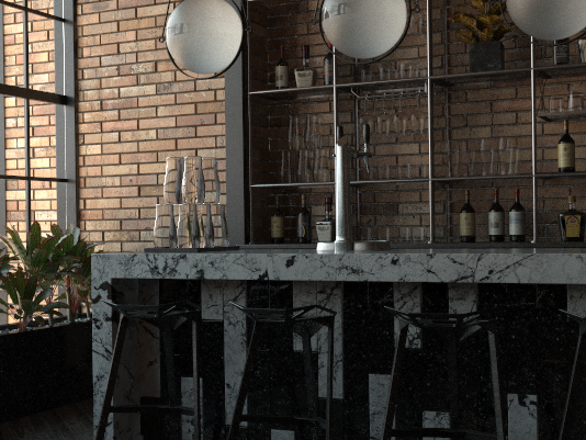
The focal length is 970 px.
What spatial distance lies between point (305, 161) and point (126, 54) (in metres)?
1.41

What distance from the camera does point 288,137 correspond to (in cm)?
598

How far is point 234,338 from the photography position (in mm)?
4022

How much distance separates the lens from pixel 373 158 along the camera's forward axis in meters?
6.03

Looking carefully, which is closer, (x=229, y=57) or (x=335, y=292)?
(x=335, y=292)

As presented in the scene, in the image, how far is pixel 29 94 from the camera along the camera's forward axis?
6.09 m

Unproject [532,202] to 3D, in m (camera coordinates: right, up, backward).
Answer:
(1.36, 0.10, -5.65)

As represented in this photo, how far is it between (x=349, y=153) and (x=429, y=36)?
1776mm

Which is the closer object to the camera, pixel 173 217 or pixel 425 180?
pixel 173 217

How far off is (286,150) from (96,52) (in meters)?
1.49

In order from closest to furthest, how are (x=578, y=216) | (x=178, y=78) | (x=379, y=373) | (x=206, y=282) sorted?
(x=379, y=373)
(x=206, y=282)
(x=578, y=216)
(x=178, y=78)

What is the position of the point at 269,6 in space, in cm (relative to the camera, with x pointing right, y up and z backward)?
(-16, 139, -634)

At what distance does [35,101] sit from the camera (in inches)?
243

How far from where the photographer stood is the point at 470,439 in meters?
3.38

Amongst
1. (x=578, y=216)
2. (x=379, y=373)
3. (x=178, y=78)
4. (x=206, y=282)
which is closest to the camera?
(x=379, y=373)

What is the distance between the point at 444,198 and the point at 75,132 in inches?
97.4

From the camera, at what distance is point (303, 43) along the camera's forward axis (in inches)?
245

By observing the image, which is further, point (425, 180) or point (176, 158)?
point (425, 180)

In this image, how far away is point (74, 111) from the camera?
6421mm

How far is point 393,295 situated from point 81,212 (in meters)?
3.25

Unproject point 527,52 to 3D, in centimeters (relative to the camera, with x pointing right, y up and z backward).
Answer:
(133, 96, -566)

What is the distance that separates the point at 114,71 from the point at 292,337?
3040 mm

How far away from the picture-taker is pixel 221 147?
6.03 metres
